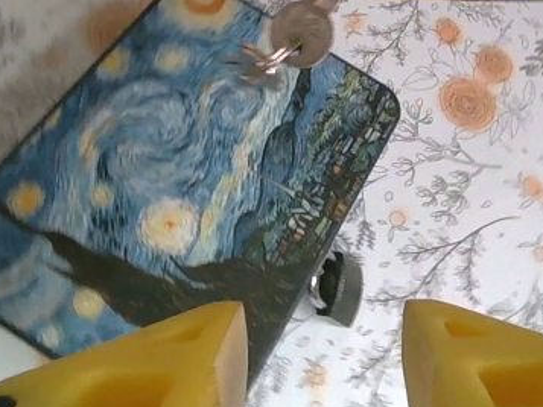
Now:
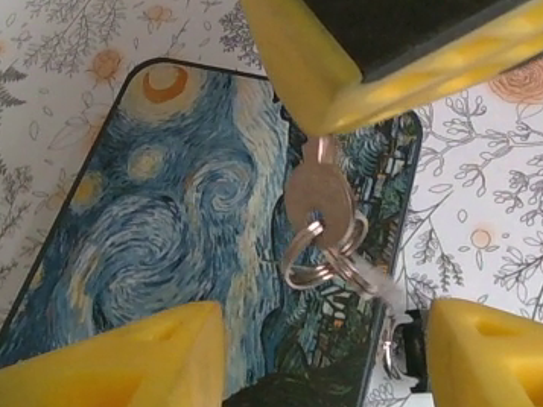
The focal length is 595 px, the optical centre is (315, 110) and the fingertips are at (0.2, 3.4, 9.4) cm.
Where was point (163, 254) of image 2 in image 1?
[170, 138]
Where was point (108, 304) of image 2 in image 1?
[113, 162]
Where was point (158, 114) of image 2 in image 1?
[192, 23]
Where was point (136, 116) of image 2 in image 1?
[172, 17]
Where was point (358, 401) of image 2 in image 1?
[297, 298]
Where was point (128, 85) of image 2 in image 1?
out of view
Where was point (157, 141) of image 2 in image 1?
[186, 45]
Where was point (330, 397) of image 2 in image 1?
[278, 288]
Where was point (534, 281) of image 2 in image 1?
[427, 264]
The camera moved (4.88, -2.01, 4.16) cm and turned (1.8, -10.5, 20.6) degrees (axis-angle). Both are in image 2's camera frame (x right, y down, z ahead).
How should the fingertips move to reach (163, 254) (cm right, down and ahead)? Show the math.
Match in image 1: (170, 138)
Lens distortion: small
With the camera's turn undone = (170, 138) rotated by (-1.8, 10.5, -20.6) degrees = (301, 185)
Disparity in x = 301 - 163 = 138 px
Pixels from centre = 301 - 315 = -14 px
Depth = (focal length · move right - pixels from centre · move ahead) / disparity = (595 · 4.88 - (-14) · 4.16) / 138 = (2903.6 - (-58.24)) / 138 = 2961.84 / 138 = 21.5 cm
Right of the camera = (x - centre x) · depth / focal length = (163 - 315) · 21.5 / 595 = -5.5 cm
Down from the camera = (y - centre y) · depth / focal length = (254 - 110) · 21.5 / 595 = 5.2 cm
Offset = (right, down, depth) - fingertips = (-5.5, 5.2, 21.5) - (0.2, 3.4, 9.4) = (-5.7, 1.8, 12.1) cm
Would closing now pinch that exact spot? no
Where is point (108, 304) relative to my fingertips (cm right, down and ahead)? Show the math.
Match in image 1: (113, 162)
Lens distortion: small
With the camera's turn undone = (113, 162) rotated by (-1.8, 10.5, -20.6) degrees = (259, 225)
Disparity in x = 259 - 108 = 151 px
Pixels from centre = 259 - 315 = -56 px
Depth = (focal length · move right - pixels from centre · move ahead) / disparity = (595 · 4.88 - (-56) · 4.16) / 151 = (2903.6 - (-232.96)) / 151 = 3136.56 / 151 = 20.8 cm
Right of the camera = (x - centre x) · depth / focal length = (108 - 315) · 20.8 / 595 = -7.2 cm
Down from the camera = (y - centre y) · depth / focal length = (304 - 110) · 20.8 / 595 = 6.8 cm
Offset = (right, down, depth) - fingertips = (-7.2, 6.8, 20.8) - (0.2, 3.4, 9.4) = (-7.4, 3.4, 11.4) cm
Would closing now pinch that exact spot? no
